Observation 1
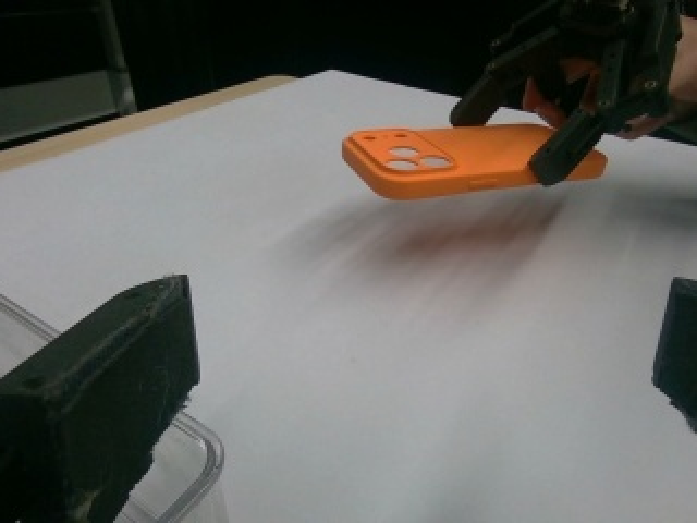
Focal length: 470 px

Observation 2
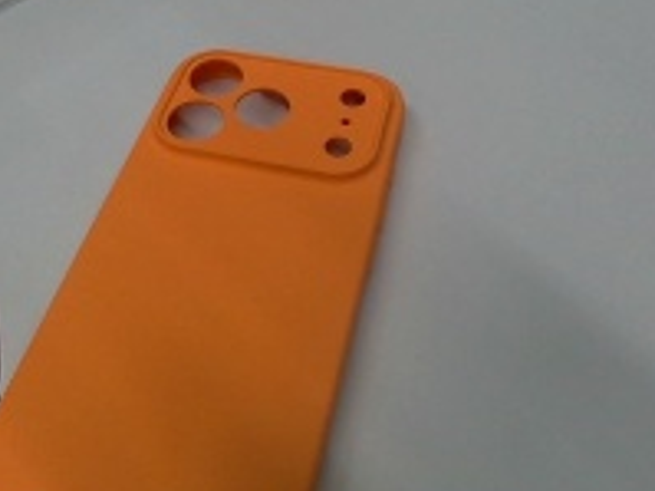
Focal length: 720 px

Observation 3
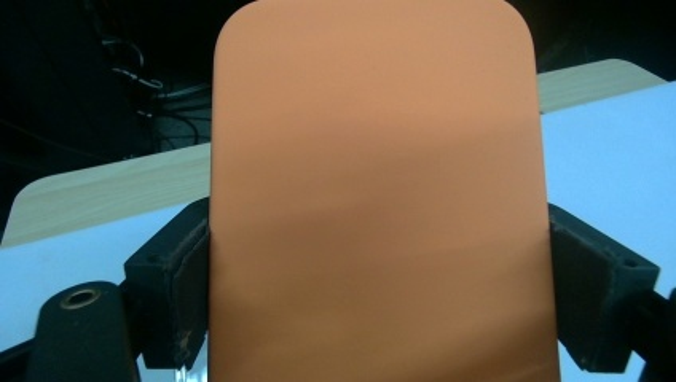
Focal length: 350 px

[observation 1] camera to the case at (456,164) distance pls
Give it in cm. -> 24.7
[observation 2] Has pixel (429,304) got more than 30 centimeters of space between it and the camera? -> No
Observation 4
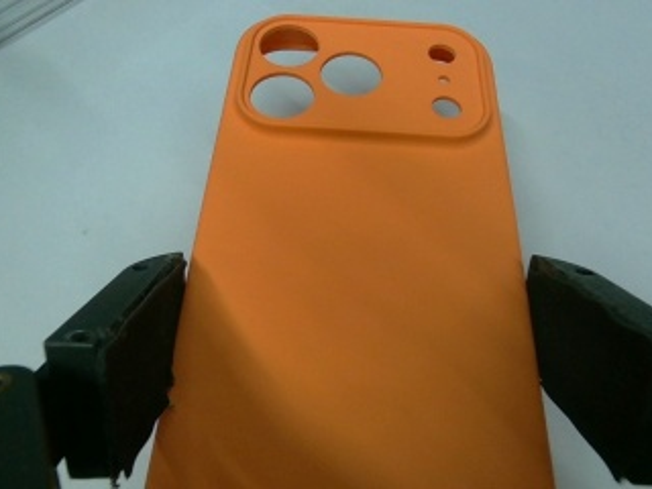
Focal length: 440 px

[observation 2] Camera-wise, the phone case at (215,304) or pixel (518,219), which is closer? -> phone case at (215,304)
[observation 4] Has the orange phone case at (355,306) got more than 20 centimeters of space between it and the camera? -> No
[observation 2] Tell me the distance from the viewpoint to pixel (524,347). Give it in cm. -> 18.7
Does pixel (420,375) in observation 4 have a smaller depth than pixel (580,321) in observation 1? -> Yes
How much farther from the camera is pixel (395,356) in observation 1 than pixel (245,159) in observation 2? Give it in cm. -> 3.2
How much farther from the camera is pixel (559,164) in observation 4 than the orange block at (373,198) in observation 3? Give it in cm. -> 8.0
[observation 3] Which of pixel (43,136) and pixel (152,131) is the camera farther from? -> pixel (152,131)
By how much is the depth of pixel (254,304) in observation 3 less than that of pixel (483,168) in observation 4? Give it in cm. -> 2.2
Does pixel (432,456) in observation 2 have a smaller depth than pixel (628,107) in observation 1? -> Yes
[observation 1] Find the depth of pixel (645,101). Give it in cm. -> 22.6
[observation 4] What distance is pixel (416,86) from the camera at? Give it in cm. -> 10.4
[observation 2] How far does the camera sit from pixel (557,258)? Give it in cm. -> 20.1
